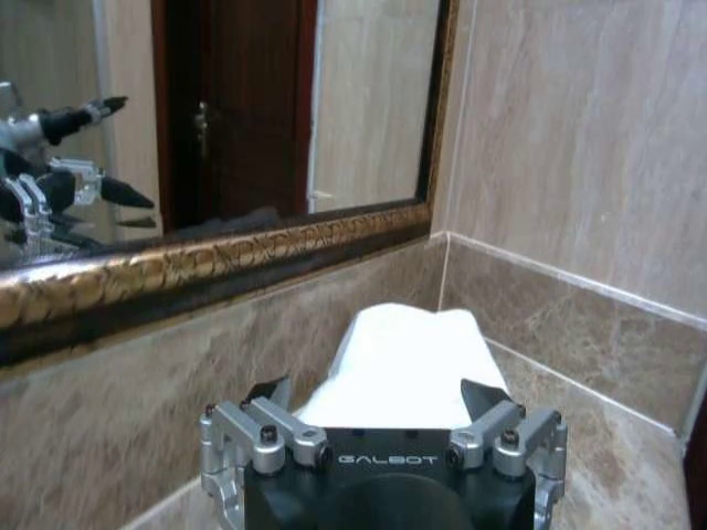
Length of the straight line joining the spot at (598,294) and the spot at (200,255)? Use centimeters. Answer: 52.0
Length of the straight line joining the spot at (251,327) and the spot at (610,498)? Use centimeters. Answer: 39.4
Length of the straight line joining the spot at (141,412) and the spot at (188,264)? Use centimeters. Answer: 9.2
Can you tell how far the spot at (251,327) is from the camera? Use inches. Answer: 13.2
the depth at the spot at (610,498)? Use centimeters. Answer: 37.4
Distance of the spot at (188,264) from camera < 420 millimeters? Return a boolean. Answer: true
